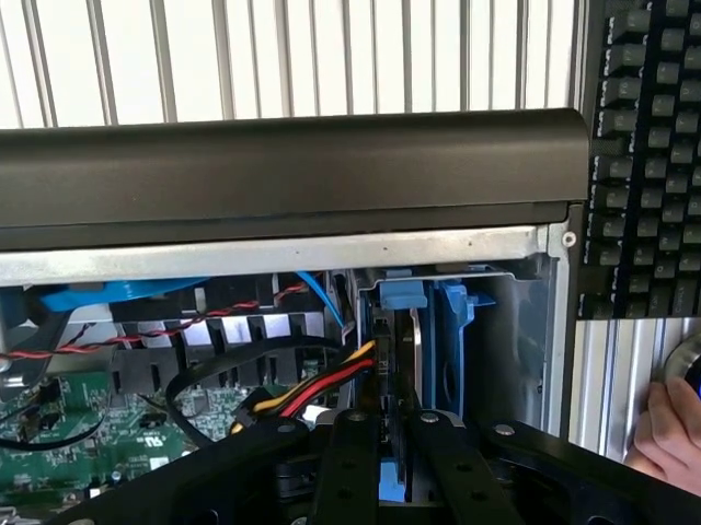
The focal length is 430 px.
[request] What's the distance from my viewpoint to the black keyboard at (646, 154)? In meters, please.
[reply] ~0.279 m.
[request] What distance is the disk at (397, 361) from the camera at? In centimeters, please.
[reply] ~16.8 cm.
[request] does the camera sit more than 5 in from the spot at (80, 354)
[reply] Yes.
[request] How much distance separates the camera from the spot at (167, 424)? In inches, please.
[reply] ~12.3 in.
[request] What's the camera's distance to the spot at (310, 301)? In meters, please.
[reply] ~0.212 m.
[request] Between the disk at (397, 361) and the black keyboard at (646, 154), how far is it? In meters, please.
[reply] ~0.235 m.
